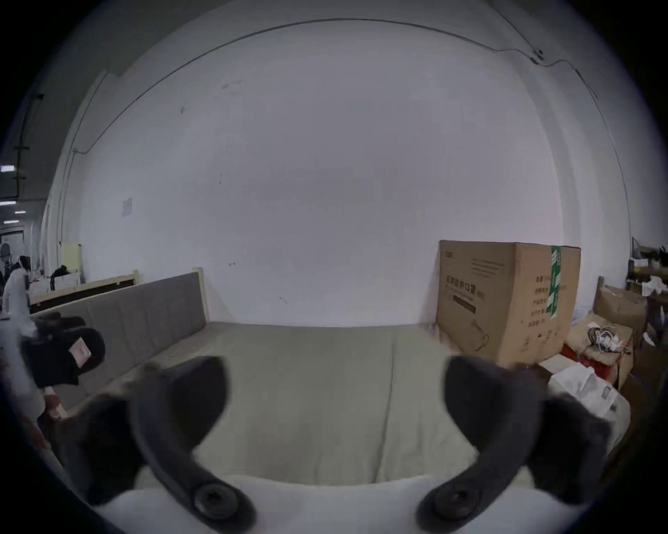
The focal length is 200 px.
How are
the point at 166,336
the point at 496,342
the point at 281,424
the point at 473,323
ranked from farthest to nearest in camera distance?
the point at 166,336 → the point at 473,323 → the point at 496,342 → the point at 281,424

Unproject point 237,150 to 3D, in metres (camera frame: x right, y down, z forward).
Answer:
(-0.636, -0.770, 1.052)

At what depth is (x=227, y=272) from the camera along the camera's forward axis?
3.775ft

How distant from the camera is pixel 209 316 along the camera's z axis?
119.7cm

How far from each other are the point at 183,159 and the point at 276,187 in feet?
2.941

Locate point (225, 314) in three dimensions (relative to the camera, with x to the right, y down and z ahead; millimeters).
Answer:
(-734, 321, 1185)

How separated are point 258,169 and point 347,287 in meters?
0.898

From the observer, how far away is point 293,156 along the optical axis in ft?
3.407

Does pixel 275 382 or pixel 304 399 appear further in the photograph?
pixel 275 382

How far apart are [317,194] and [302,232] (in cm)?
23.3

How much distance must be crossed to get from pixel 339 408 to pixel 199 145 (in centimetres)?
176.7

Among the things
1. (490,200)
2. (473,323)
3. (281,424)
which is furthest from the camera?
(490,200)

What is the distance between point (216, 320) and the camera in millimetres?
1196

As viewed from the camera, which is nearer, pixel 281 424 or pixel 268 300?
pixel 281 424

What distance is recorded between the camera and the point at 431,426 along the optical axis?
37.2 cm

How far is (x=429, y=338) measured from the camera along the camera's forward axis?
89.3 cm

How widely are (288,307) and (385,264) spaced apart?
0.618 m

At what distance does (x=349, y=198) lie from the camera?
3.437ft

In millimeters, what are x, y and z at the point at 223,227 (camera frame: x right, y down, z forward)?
(-700, -251, 1119)

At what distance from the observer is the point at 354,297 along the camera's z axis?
1.110 meters

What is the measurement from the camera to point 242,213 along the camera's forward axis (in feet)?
3.610

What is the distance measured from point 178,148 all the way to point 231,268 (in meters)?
1.136

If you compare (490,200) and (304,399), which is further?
(490,200)
